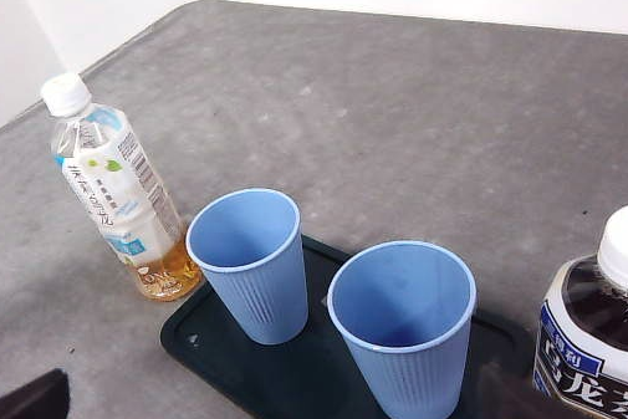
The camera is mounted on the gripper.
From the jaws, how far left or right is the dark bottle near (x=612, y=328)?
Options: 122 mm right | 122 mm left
122 mm right
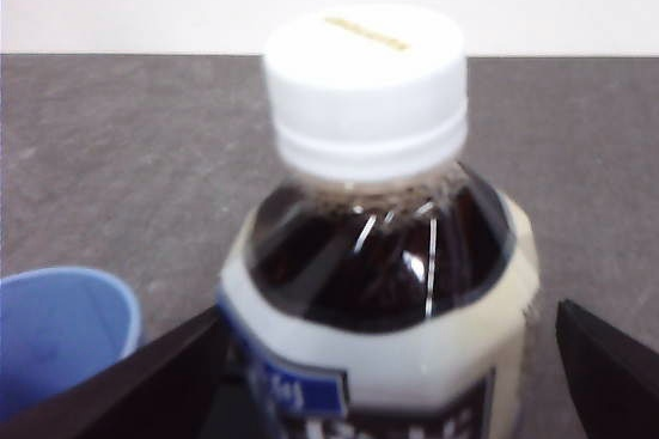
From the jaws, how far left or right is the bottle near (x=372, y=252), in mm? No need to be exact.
4 mm left
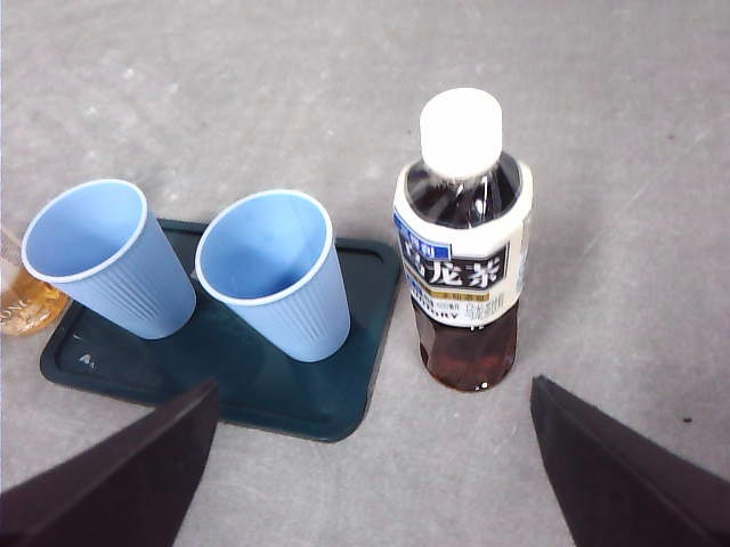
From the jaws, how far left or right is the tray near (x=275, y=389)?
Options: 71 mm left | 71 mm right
71 mm left
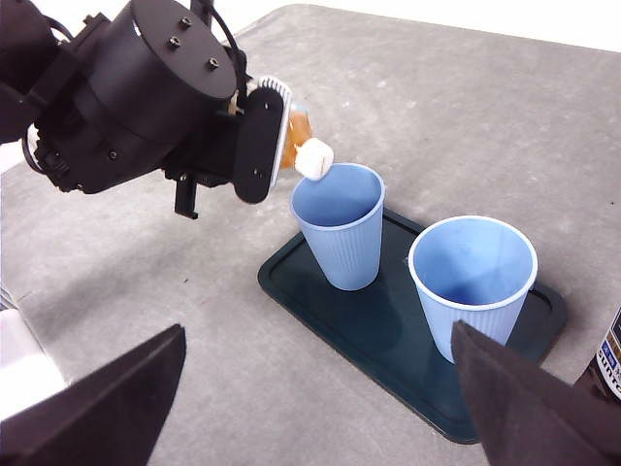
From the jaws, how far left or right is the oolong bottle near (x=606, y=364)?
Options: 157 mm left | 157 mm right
157 mm right
